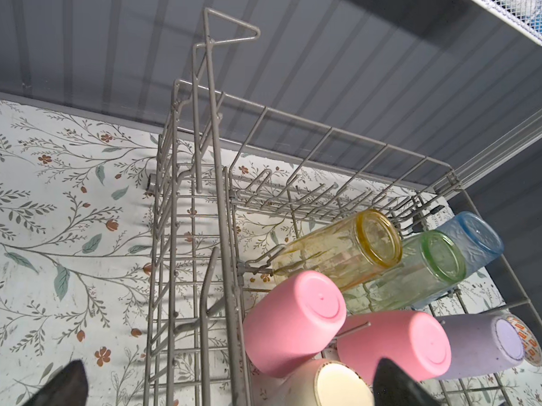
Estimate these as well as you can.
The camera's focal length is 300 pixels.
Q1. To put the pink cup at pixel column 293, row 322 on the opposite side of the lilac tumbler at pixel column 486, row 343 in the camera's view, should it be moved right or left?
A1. Right

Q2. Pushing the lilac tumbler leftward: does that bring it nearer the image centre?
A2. Yes

